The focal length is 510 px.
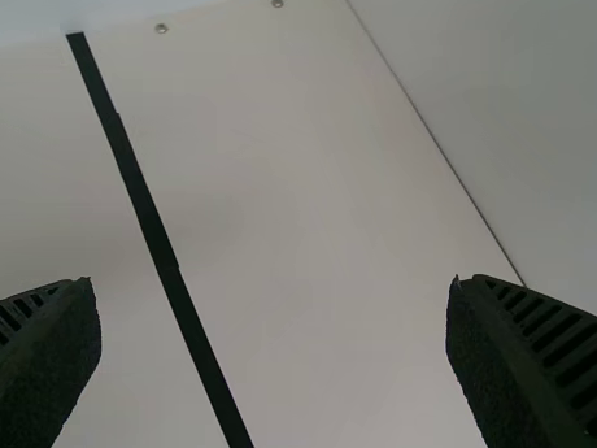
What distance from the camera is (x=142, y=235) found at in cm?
46.8

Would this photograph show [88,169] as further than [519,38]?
Yes

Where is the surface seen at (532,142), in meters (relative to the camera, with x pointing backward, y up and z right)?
(-0.441, 0.071, 0.203)

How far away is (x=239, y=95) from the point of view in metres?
0.55

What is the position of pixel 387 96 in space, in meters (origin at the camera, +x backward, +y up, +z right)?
(-0.581, 0.142, 0.100)

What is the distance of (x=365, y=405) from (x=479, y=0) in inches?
14.31

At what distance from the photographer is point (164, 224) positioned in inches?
18.72

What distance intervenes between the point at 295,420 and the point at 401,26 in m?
0.42

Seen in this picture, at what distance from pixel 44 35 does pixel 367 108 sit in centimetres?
34.9

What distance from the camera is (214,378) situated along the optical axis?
42.0 centimetres

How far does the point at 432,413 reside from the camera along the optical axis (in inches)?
16.94

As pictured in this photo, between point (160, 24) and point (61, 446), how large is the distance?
440mm

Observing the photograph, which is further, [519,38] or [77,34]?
[77,34]

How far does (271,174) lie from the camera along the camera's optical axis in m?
0.52

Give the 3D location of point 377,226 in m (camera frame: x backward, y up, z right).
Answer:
(-0.505, -0.003, 0.078)

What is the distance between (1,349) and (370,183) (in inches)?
18.18

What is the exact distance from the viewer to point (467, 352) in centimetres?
9.9

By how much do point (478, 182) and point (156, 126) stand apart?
331 mm

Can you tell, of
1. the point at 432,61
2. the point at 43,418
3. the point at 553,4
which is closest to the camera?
the point at 43,418

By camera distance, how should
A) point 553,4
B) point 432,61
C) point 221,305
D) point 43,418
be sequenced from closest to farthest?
point 43,418, point 553,4, point 221,305, point 432,61

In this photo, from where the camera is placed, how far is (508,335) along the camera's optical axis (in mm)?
88

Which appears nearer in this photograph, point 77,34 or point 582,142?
point 582,142

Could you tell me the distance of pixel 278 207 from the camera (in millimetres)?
499
